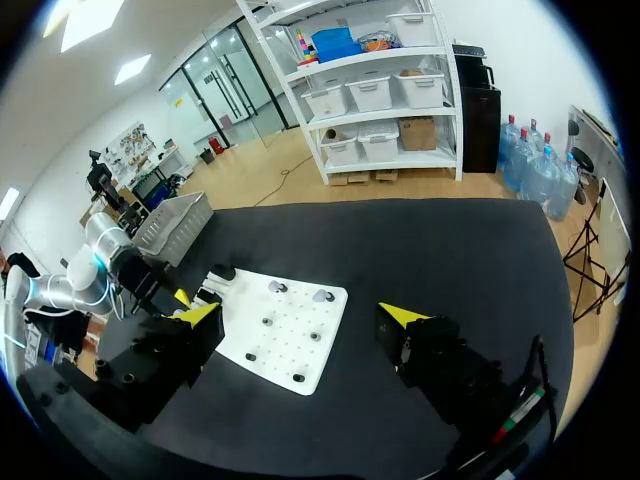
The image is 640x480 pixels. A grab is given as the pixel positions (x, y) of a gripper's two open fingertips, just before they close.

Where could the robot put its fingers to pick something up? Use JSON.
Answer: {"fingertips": [[262, 293], [296, 283]]}

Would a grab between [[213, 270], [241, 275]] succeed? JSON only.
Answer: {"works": true}

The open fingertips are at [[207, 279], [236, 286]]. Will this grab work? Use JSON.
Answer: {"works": false, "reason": "slips"}

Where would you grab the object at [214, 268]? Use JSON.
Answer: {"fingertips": [[217, 284], [228, 263]]}

